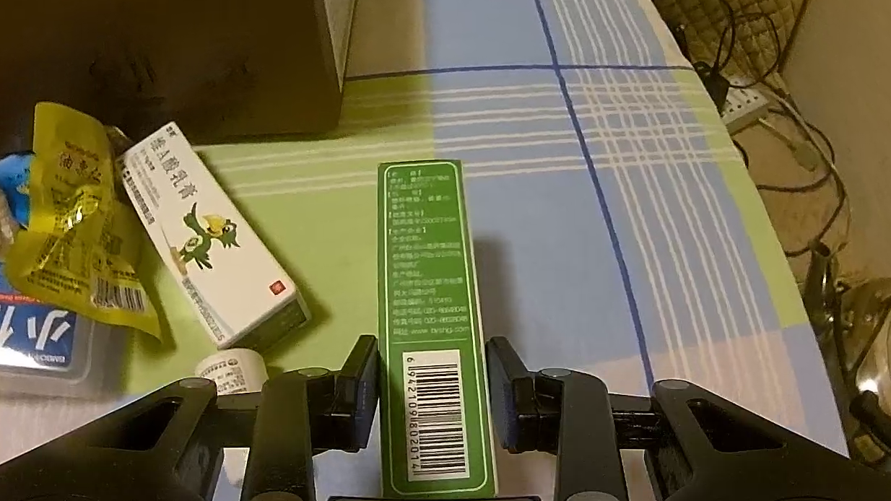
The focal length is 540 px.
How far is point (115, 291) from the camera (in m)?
0.20
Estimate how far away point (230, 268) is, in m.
0.20
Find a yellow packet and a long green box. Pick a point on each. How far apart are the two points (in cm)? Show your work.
Yellow packet: at (75, 256), depth ≈ 18.3 cm
Long green box: at (436, 409), depth ≈ 11.8 cm
Offset across the image ≈ 14.8 cm
Depth offset = 18.3 - 11.8 = 6.5 cm
Straight-line distance = √(offset across the image² + depth offset²) = √(14.8² + 6.5²) = 16.2 cm
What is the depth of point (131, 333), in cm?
21.2
